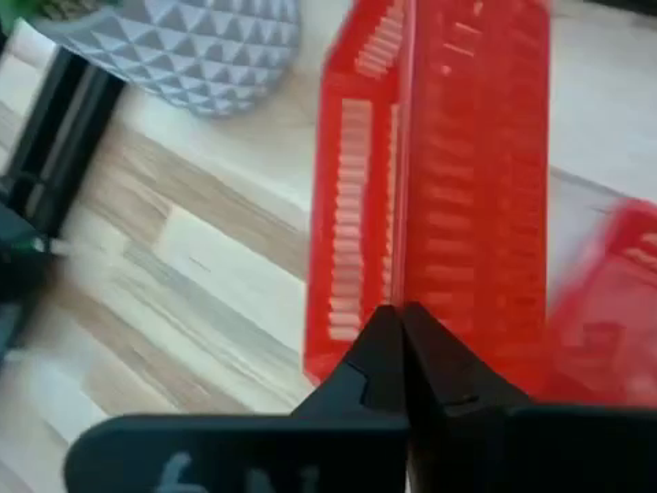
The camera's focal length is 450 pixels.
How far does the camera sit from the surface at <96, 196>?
40.2 centimetres
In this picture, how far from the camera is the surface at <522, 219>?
14.0 centimetres
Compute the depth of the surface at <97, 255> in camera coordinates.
39.1 centimetres
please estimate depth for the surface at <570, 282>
24.0 centimetres
